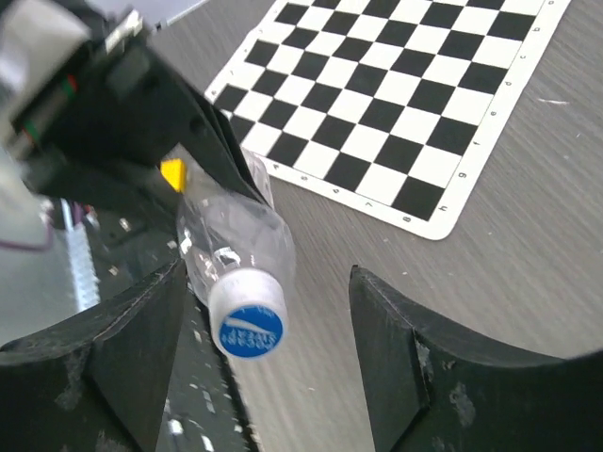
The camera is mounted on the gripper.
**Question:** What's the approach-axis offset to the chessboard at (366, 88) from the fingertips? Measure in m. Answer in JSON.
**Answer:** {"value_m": 0.31}

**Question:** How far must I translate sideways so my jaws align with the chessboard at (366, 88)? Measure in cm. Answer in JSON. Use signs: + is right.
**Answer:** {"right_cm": 10}

